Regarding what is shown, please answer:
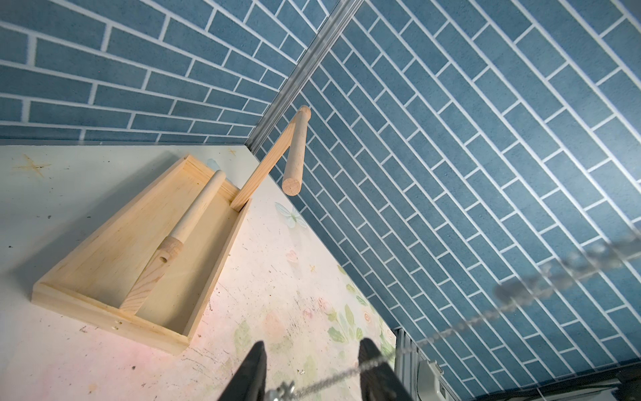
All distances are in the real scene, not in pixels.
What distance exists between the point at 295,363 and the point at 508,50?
2.248 ft

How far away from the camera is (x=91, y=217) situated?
29.8 cm

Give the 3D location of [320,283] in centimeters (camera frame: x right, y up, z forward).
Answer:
(1.7, -15.9, 55.4)

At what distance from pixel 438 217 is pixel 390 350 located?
35.5 cm

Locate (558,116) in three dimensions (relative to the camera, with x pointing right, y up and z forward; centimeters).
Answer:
(48.1, 18.1, 44.1)

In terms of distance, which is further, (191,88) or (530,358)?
(530,358)

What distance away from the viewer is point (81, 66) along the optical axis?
29.6cm

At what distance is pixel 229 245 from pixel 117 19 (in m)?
0.313

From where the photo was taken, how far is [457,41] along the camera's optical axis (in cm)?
47.1

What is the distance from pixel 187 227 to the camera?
213 millimetres

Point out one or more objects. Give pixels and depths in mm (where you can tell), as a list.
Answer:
- jewelry display stand (104, 306): 227 mm
- necklace (333, 377)

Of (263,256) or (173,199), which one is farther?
(263,256)

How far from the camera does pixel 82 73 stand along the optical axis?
30.1 cm

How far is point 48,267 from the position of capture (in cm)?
24.3

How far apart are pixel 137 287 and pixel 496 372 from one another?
88.0 cm

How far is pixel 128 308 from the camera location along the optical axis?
0.231 metres

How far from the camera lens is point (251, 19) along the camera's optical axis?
0.399 meters

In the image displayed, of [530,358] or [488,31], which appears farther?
[530,358]
